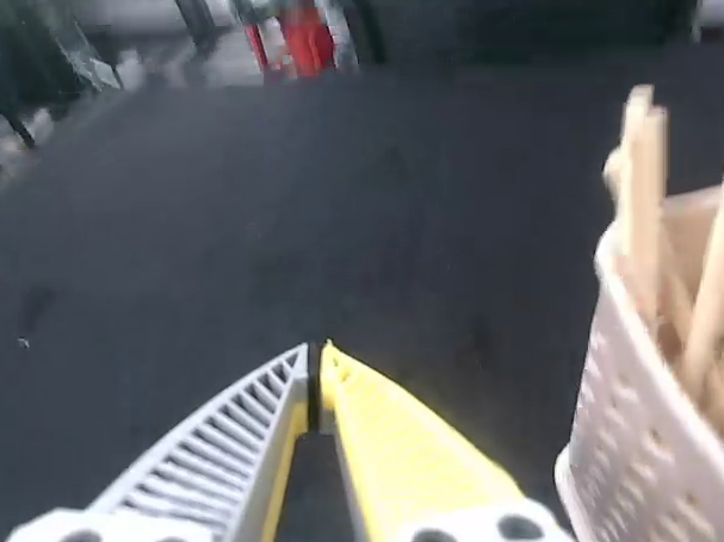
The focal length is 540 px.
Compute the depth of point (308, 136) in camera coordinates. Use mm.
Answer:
443 mm
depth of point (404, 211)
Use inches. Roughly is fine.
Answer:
15 in
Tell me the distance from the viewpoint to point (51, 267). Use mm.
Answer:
412 mm
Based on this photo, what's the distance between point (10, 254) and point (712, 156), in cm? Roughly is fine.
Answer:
51 cm
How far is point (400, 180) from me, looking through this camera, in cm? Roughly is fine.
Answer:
39 cm
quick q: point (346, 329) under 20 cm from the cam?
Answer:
no
